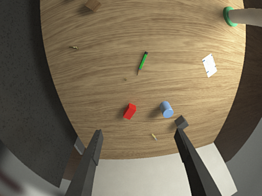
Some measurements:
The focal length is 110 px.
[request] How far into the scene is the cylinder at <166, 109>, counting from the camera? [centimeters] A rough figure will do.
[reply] Its depth is about 37 centimeters.
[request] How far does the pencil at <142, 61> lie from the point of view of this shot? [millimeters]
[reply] Somewhere near 330 millimeters.
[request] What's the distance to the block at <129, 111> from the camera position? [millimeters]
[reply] I'd say 397 millimeters.
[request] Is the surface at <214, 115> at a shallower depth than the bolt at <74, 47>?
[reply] no
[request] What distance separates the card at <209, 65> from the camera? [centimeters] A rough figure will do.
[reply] Approximately 34 centimeters.
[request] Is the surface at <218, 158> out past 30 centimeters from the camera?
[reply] yes
